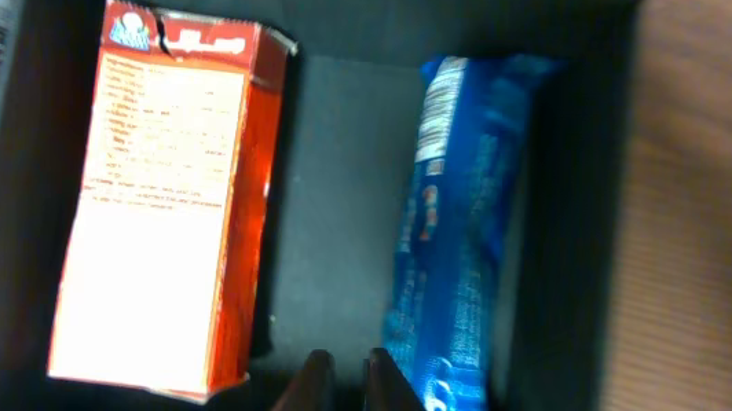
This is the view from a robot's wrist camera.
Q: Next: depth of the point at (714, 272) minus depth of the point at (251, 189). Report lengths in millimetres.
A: roughly 36 millimetres
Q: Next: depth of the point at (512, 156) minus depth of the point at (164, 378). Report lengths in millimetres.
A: roughly 31 millimetres
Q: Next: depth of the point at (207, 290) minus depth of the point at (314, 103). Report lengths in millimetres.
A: roughly -54 millimetres
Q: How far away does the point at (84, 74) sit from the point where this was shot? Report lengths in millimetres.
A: roughly 163 millimetres
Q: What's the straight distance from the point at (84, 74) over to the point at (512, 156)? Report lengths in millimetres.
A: roughly 170 millimetres
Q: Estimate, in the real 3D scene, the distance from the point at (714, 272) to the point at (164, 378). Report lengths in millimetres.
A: roughly 245 millimetres
